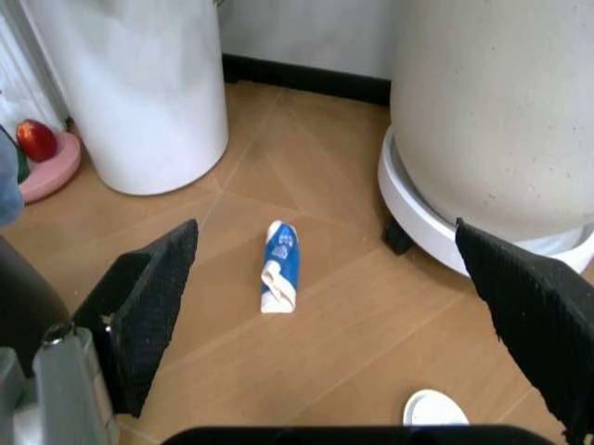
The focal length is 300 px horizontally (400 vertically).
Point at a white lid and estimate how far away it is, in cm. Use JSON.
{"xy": [434, 410], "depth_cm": 42.0}
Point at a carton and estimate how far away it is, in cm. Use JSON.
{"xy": [278, 277], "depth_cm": 50.8}
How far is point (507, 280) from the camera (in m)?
0.085
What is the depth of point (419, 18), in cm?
42.8
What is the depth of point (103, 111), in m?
0.590
